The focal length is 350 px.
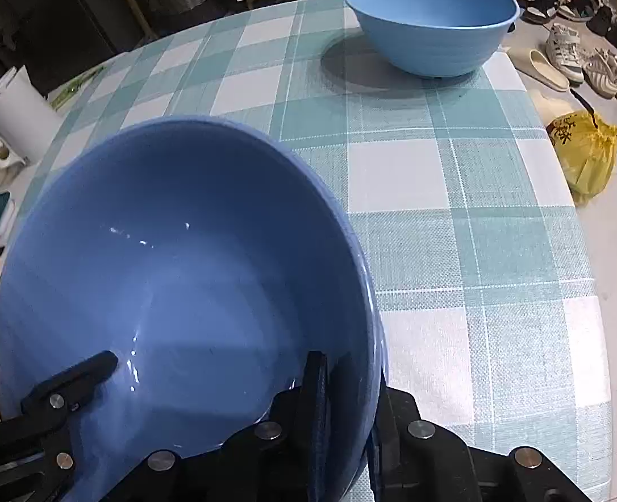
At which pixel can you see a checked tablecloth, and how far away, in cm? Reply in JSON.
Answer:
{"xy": [467, 203], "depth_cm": 24.2}

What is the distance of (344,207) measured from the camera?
0.865ft

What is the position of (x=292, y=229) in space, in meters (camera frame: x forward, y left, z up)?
(0.136, 0.006, 0.008)

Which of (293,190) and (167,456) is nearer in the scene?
(167,456)

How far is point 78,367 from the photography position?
129 mm

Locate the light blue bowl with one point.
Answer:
(430, 24)

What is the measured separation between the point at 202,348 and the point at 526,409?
0.198 m

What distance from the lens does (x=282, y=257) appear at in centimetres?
15.4

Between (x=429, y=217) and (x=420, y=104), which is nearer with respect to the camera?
(x=429, y=217)

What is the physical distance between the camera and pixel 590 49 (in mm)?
785

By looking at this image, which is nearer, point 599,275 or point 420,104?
point 420,104

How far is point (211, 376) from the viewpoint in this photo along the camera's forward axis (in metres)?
0.172

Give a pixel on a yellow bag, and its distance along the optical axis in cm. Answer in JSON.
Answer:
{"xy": [590, 152], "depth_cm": 54.1}

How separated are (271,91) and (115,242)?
262mm

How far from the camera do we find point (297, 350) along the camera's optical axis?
0.162m

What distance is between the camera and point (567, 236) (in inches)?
8.28

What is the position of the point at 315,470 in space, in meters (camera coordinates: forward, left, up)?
(0.065, -0.001, -0.047)

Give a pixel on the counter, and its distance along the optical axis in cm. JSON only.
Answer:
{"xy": [439, 203], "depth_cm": 24.7}

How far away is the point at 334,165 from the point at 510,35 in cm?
130.3

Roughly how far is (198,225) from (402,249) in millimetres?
140

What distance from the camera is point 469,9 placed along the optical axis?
11.19 inches
